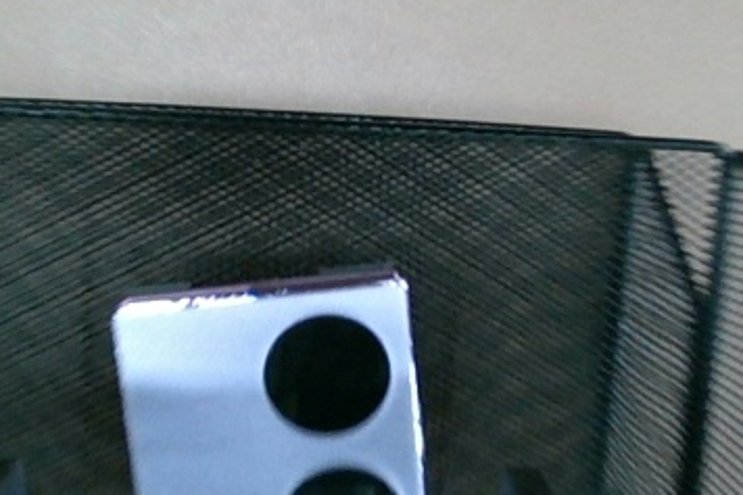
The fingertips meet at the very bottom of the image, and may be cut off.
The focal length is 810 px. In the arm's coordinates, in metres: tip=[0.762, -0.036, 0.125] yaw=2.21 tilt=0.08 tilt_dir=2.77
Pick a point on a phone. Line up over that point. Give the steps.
Phone: at (270, 443)
Going straight down, the gripper lands at: (266, 414)
Error right in the picture: about 0.001 m
Error up in the picture: about -0.008 m
Picture right, in the arm's axes = (cos(yaw), sin(yaw)) = (cos(2.21), sin(2.21)) = (-0.597, 0.803)
Picture up, in the arm's axes = (-sin(yaw), cos(yaw)) = (-0.803, -0.597)
Move = error right * picture right + error up * picture up = 0.001 * (-0.597, 0.803) + (-0.008) * (-0.803, -0.597) = (0.006, 0.006) m
New position = tip + move = (0.762, -0.036) + (0.006, 0.006) = (0.768, -0.030) m
Distance to move = sqrt(0.006^2 + 0.006^2) = 0.008 m
Already lined up (within 0.02 m)? 0.008 < 0.02, so yes
